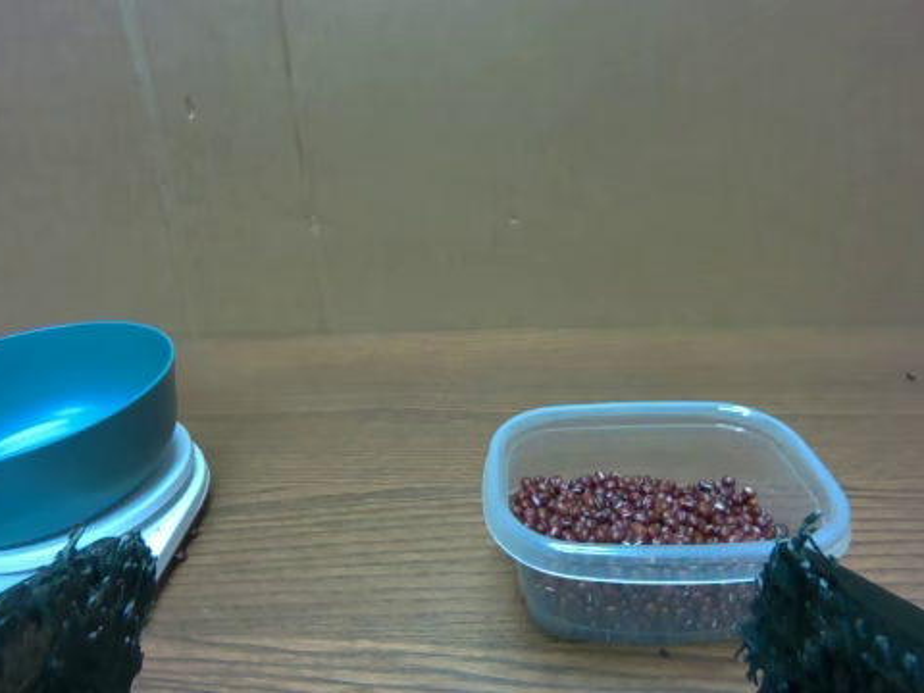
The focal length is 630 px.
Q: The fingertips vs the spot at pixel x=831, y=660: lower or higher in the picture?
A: higher
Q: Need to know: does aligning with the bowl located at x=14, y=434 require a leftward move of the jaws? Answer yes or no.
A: yes
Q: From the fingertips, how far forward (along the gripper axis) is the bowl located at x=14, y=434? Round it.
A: 27 centimetres
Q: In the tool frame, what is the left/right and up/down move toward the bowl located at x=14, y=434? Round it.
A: left 29 centimetres, down 15 centimetres
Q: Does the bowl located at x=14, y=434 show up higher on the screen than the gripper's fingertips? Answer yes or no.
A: yes
